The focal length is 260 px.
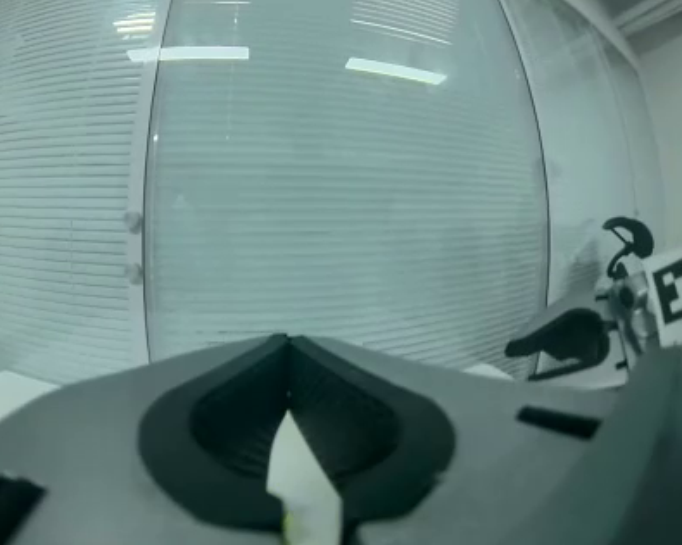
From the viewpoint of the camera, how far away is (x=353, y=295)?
540 millimetres

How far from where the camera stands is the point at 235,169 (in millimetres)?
424

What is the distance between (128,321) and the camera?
401 millimetres

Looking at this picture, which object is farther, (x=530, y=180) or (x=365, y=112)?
(x=530, y=180)

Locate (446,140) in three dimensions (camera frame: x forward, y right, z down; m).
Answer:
(0.561, 0.264, -0.301)

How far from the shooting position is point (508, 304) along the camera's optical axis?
708 millimetres

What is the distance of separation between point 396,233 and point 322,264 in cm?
17.2

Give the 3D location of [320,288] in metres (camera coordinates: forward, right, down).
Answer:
(0.516, -0.040, 0.033)

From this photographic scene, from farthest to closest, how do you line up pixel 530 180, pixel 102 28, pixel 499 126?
pixel 530 180 > pixel 499 126 > pixel 102 28

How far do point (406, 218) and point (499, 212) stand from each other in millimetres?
300

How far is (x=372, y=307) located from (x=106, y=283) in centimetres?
52.7

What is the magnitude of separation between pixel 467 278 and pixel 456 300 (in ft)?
0.196

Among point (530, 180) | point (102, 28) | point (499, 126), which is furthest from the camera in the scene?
point (530, 180)

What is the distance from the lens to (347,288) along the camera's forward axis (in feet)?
1.753

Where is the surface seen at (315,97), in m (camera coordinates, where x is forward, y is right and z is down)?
(0.445, -0.043, -0.351)

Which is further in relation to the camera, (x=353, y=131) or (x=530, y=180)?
(x=530, y=180)

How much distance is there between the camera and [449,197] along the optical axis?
584 millimetres

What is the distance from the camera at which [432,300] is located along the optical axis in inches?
23.97

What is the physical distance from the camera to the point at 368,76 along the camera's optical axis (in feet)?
1.554

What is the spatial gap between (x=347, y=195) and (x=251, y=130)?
231 millimetres

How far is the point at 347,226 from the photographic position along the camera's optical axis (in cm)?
51.3

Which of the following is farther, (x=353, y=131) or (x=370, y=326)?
(x=370, y=326)

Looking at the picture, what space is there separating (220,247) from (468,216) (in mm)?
566
